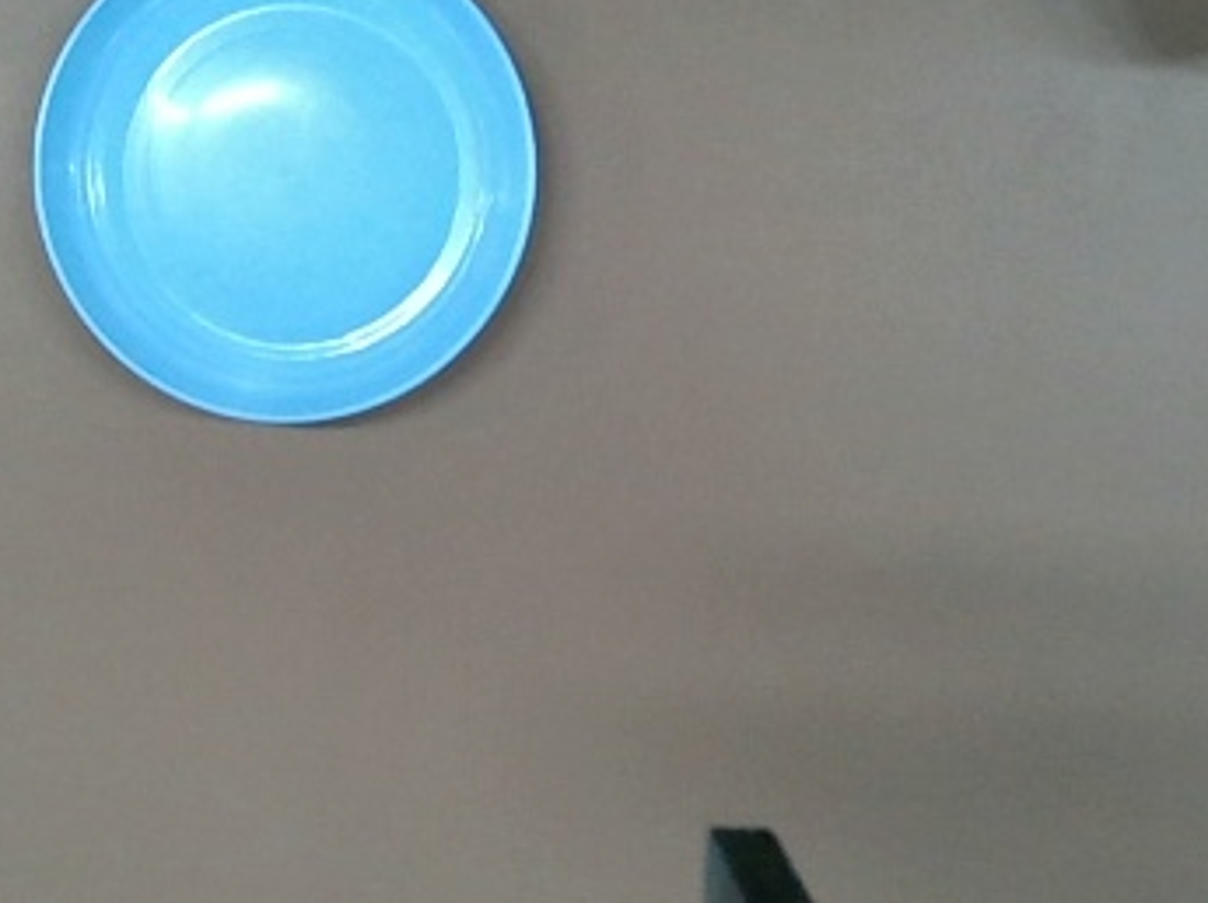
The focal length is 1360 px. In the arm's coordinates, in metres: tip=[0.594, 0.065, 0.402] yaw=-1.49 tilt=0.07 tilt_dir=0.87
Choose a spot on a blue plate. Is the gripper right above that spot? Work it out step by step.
Blue plate: pixel (285, 166)
Going straight down, the gripper lands at: (422, 444)
Offset right in the image ~ -0.055 m
Offset up in the image ~ 0.115 m
Image right, in the arm's axes = (cos(yaw), sin(yaw)) = (cos(-1.49), sin(-1.49)) = (0.081, -0.997)
Image up, in the arm's axes = (-sin(yaw), cos(yaw)) = (0.997, 0.081)
Move = offset right * image right + offset up * image up = -0.055 * (0.081, -0.997) + 0.115 * (0.997, 0.081) = (0.110, 0.064) m
New position = tip + move = (0.594, 0.065) + (0.110, 0.064) = (0.704, 0.129) m
Distance to move = sqrt(0.110**2 + 0.064**2) = 0.127 m
Lined up (within 0.02 m)? 0.127 >= 0.02, so no
